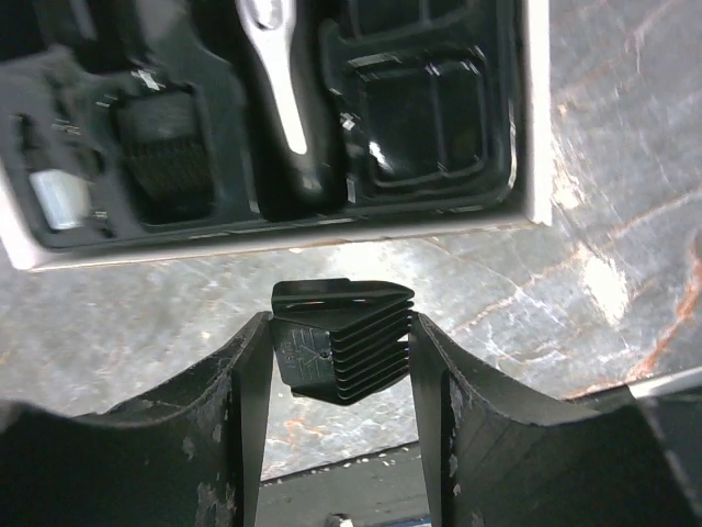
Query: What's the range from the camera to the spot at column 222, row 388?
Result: Approx. 9cm.
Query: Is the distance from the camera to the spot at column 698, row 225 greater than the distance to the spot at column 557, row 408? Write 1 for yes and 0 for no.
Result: 1
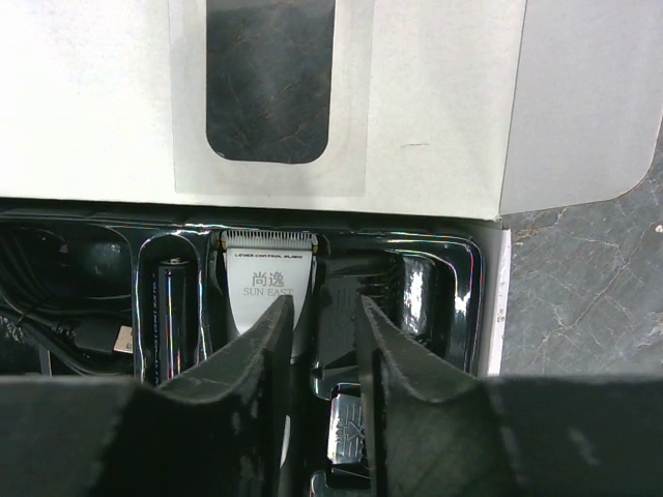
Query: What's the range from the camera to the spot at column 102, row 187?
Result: Approx. 15cm.
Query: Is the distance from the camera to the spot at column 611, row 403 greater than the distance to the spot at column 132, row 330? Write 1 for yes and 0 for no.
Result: 0
